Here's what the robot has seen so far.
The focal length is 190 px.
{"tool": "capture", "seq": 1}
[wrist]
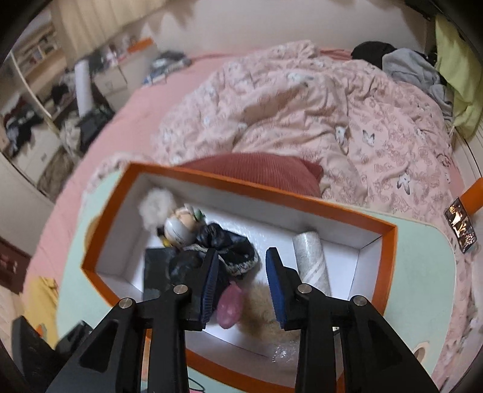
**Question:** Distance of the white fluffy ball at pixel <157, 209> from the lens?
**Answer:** approx. 18.2 centimetres

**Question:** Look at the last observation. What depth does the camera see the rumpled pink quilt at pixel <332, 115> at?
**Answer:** approx. 39.7 centimetres

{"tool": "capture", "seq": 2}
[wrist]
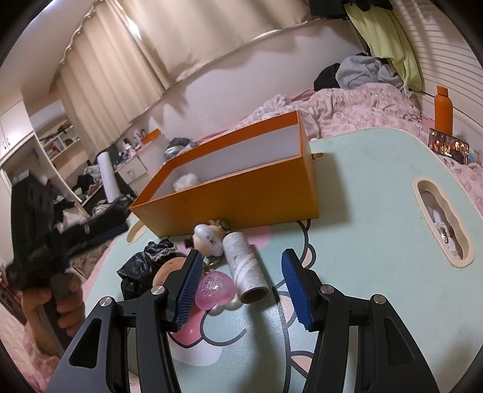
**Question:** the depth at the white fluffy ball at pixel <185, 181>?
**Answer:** approx. 31.2 centimetres

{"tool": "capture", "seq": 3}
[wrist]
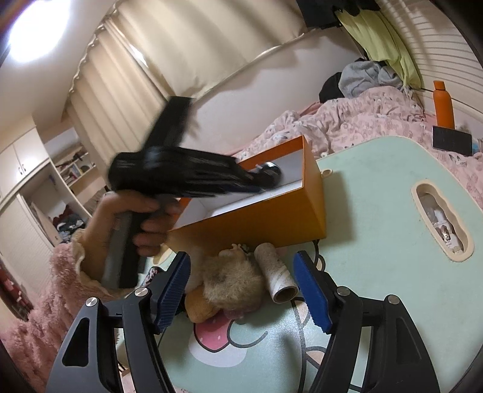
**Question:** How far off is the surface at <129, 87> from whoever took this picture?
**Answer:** approx. 128.1 centimetres

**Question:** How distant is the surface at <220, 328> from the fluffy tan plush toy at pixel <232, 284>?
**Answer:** approx. 6.8 centimetres

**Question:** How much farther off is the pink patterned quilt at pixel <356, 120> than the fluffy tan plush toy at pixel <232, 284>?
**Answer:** approx. 47.9 centimetres

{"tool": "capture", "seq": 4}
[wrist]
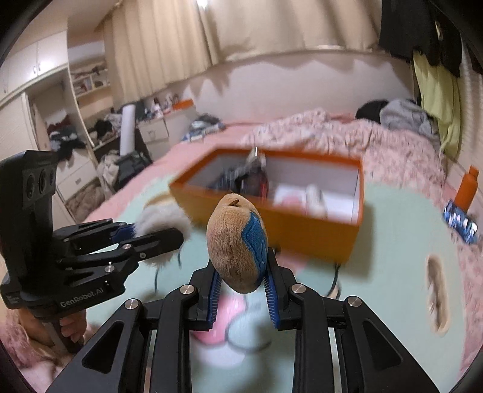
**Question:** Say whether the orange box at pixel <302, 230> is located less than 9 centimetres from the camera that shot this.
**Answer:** no

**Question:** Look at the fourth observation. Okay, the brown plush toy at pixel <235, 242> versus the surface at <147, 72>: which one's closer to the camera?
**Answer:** the brown plush toy at pixel <235, 242>

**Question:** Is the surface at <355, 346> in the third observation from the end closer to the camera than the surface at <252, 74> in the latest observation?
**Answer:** yes

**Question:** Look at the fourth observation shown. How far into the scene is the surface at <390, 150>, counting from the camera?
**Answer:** approx. 57.4 centimetres

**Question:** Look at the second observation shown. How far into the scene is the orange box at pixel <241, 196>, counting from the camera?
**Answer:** approx. 16.9 centimetres

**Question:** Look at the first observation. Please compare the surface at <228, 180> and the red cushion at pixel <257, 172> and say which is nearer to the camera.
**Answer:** the surface at <228, 180>

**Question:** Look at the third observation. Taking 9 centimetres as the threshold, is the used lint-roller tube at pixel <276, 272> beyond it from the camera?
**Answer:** yes

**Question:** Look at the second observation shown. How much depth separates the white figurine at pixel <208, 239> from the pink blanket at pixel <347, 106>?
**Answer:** approx. 49.5 centimetres

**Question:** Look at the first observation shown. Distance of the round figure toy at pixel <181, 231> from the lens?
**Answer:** approx. 16.0 centimetres

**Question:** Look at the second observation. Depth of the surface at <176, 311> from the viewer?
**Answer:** approx. 6.6 centimetres

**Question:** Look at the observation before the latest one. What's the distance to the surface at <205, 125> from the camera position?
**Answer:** approx. 149.9 centimetres

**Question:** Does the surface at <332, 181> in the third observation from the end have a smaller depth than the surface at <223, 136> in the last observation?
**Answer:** yes

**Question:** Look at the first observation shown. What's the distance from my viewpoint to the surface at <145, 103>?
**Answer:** approx. 84.6 centimetres

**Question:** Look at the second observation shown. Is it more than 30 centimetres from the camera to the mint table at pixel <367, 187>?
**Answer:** no

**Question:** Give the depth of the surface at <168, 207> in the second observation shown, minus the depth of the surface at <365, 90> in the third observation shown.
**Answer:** -51.0 centimetres

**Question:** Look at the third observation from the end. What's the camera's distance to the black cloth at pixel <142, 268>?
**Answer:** approx. 17.3 centimetres

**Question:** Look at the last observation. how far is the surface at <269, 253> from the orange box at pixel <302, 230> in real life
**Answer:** approx. 7.1 centimetres

